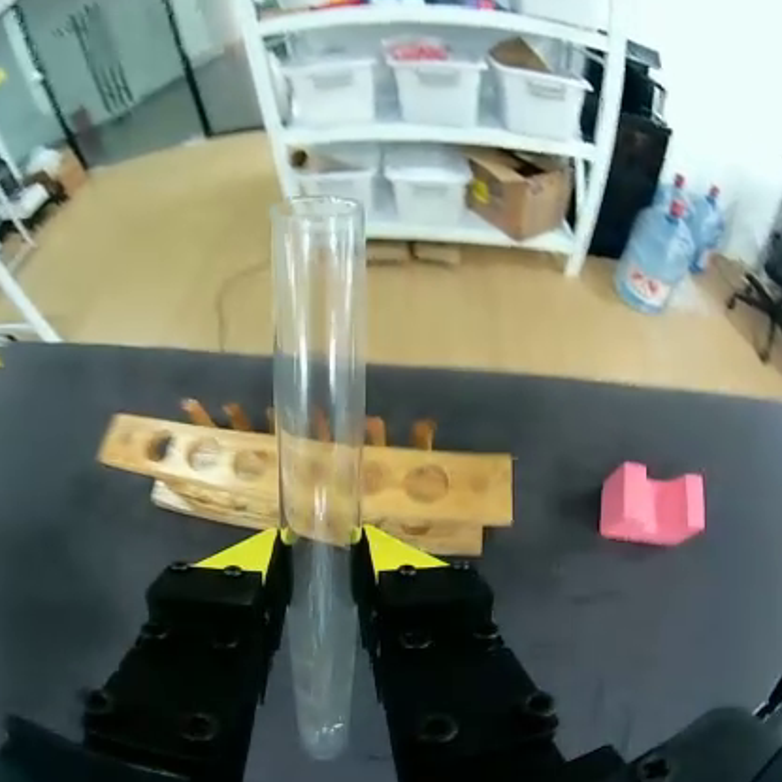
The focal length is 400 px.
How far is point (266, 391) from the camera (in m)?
0.338
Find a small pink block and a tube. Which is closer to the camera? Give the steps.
Small pink block: pixel (647, 511), depth ≈ 19.8 cm
Tube: pixel (319, 296), depth ≈ 9.1 cm
Depths: 9.1 < 19.8
Closer: tube
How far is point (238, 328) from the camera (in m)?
1.502
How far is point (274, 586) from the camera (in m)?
0.086
